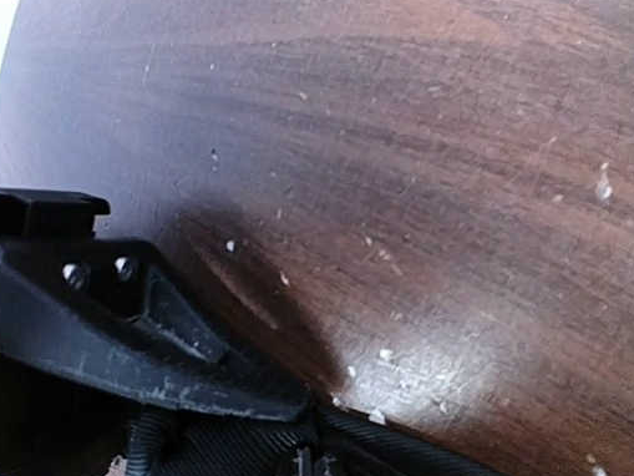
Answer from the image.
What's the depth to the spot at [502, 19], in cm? 7.0 centimetres
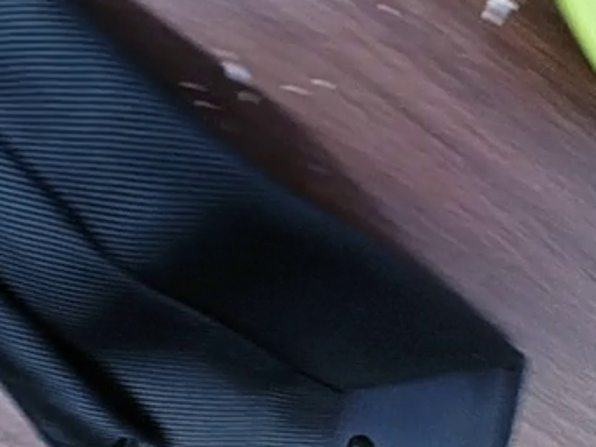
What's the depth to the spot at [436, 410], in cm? 13.7 centimetres
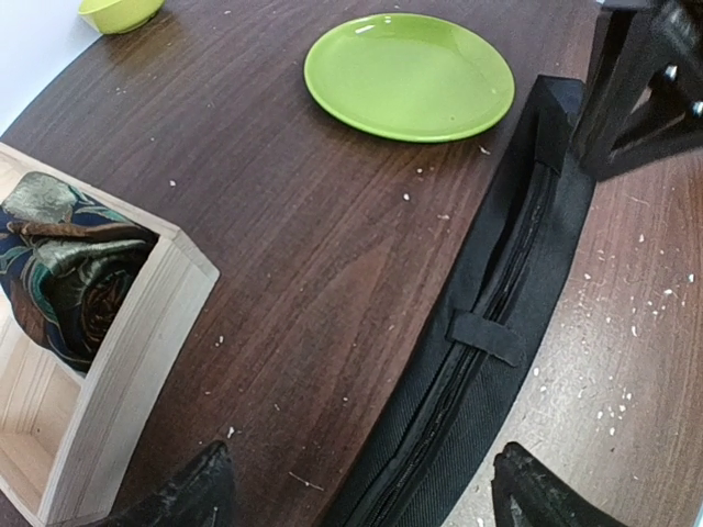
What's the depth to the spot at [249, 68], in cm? 26.0 centimetres
